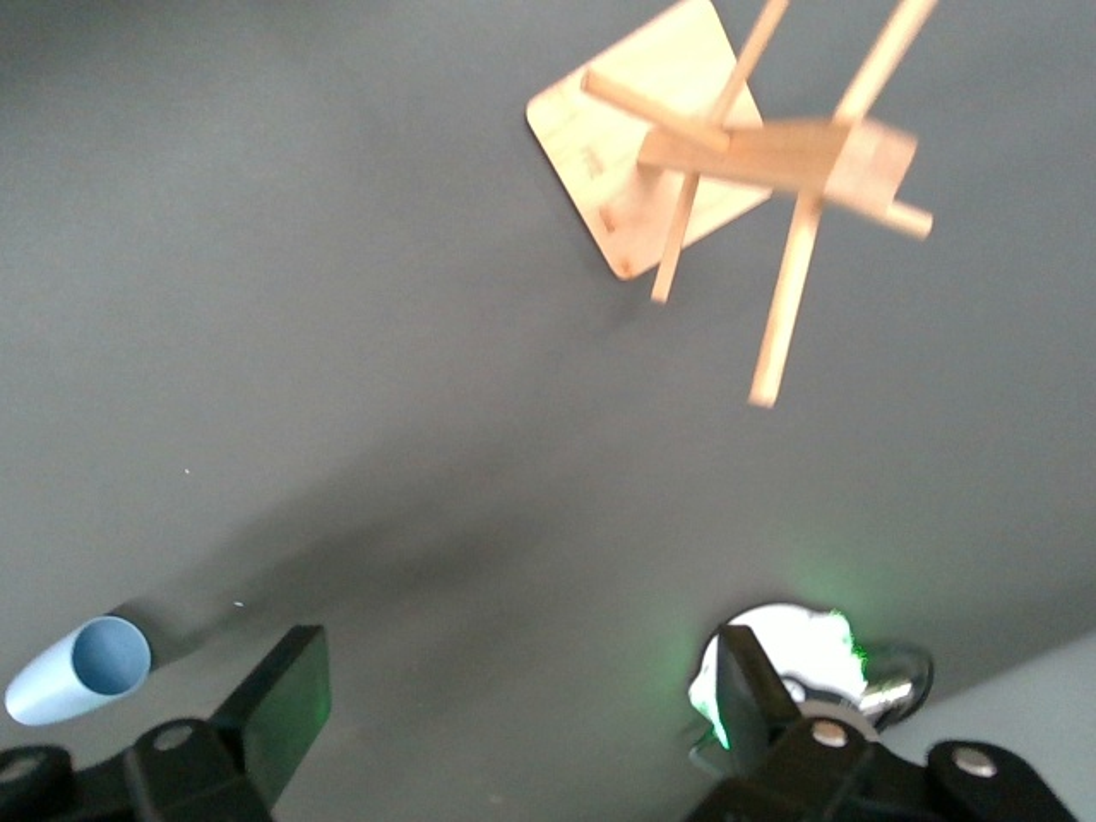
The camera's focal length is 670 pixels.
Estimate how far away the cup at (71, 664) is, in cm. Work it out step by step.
True span ≈ 7.0 cm
Opposite edges: (60, 641), (94, 708)
Span in the image = √((94 - 60)² + (708 - 641)²) = 75 px
Distance = focal length × true span / span in the image = 670 × 7.0 / 75 = 62.5 cm
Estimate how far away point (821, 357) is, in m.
0.622
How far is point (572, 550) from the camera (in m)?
0.678
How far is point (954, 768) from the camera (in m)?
0.095
